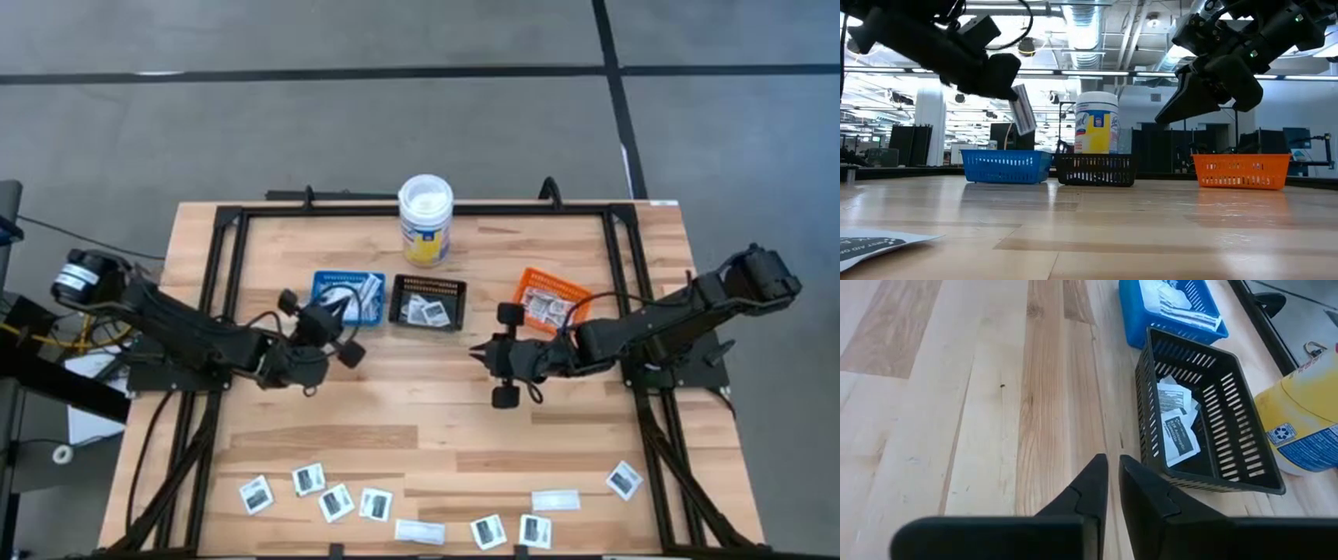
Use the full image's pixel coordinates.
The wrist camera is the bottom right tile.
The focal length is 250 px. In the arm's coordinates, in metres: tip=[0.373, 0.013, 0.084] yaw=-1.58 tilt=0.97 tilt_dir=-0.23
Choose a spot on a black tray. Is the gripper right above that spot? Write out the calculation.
Black tray: pixel (1205, 428)
Spot straight below the gripper: (1064, 512)
Offset right in the picture ≈ 0.149 m
Offset up in the picture ≈ 0.098 m
Picture right, in the arm's axes = (cos(yaw), sin(yaw)) = (cos(-1.58), sin(-1.58)) = (-0.009, -1.000)
Picture up, in the arm's axes = (-sin(yaw), cos(yaw)) = (1.000, -0.009)
Move = offset right * picture right + offset up * picture up = 0.149 * (-0.009, -1.000) + 0.098 * (1.000, -0.009) = (0.097, -0.150) m
Target = tip + move = (0.373, 0.013) + (0.097, -0.150) = (0.470, -0.137) m
Distance to move = sqrt(0.097^2 + (-0.150)^2) = 0.179 m
Lined up (within 0.02 m)? 0.179 >= 0.02, so no
